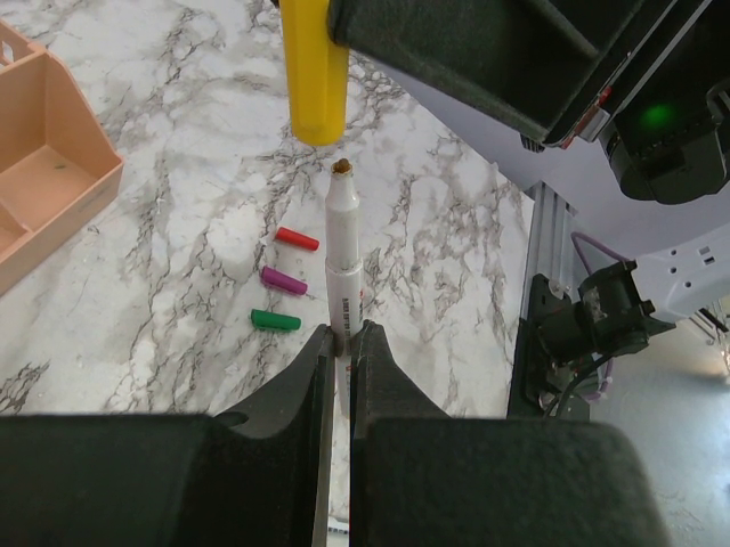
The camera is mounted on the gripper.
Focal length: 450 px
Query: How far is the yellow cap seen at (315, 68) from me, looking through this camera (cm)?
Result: About 7.4 centimetres.
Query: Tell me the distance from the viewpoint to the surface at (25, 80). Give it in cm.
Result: It's about 27.0 centimetres away.
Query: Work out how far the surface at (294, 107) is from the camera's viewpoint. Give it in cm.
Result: Maybe 8.0 centimetres.
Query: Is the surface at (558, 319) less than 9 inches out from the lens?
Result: No.
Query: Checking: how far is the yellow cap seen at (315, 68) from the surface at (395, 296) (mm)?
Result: That's roughly 394 millimetres.
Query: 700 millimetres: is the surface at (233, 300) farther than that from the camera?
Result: No.
